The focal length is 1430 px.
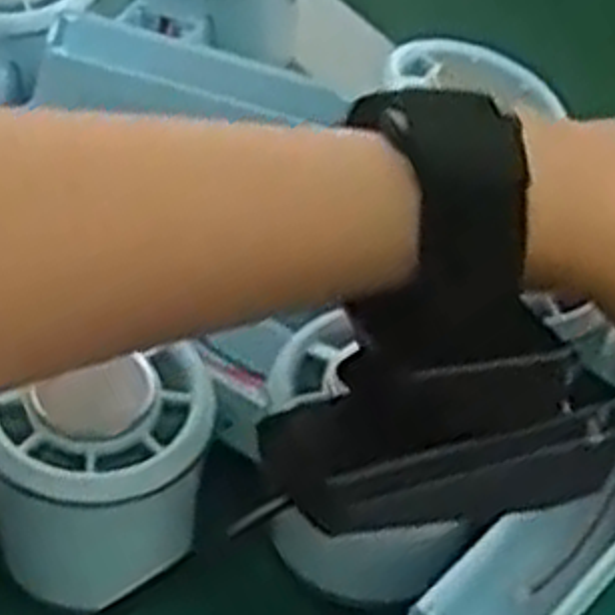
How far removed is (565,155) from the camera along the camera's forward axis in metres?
0.291

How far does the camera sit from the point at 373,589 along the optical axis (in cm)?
35.9

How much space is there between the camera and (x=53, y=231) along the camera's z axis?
244mm

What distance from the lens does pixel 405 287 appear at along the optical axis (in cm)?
29.4

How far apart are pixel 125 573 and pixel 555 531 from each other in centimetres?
11.1

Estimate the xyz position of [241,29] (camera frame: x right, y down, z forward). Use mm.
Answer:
(-22, -92, 476)

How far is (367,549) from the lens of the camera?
35.6 cm

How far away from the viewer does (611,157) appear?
297 millimetres

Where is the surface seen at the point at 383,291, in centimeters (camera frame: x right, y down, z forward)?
(1.5, -0.3, 29.3)

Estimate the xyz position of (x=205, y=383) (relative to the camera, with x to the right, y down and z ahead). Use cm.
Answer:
(-2.4, 1.8, 33.8)

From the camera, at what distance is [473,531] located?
0.345 meters

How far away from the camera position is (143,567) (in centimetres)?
36.9

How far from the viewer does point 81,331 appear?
0.879 ft
